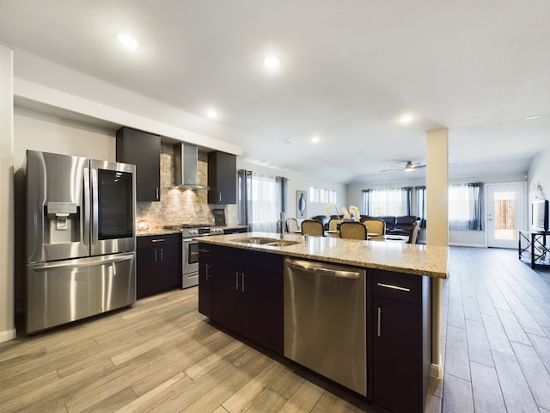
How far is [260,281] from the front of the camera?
6.69 ft

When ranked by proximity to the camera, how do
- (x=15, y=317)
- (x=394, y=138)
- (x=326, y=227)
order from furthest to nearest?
1. (x=326, y=227)
2. (x=394, y=138)
3. (x=15, y=317)

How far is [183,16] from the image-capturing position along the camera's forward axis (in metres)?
1.79

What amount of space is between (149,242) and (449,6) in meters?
4.03

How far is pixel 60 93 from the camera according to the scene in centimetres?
270

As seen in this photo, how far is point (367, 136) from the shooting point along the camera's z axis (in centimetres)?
474

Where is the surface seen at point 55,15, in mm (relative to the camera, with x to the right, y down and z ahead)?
(-1694, -1475, 1798)

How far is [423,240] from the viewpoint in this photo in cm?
838

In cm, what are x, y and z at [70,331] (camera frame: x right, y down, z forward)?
(-215, 132, 246)

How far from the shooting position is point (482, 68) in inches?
94.4

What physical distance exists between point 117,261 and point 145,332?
0.99 m

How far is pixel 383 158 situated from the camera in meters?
6.81

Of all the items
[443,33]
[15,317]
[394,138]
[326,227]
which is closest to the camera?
[443,33]

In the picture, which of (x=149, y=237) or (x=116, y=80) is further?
(x=149, y=237)

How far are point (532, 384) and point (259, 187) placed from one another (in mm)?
5532

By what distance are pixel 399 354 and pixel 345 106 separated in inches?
120

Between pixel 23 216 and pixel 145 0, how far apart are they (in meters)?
2.65

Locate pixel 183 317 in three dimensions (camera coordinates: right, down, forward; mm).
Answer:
(-1087, 1312, 2770)

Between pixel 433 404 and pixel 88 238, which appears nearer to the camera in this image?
pixel 433 404

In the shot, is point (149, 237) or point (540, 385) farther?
point (149, 237)

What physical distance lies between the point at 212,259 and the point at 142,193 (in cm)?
187

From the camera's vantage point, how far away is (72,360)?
6.44ft

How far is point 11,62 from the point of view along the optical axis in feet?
7.36
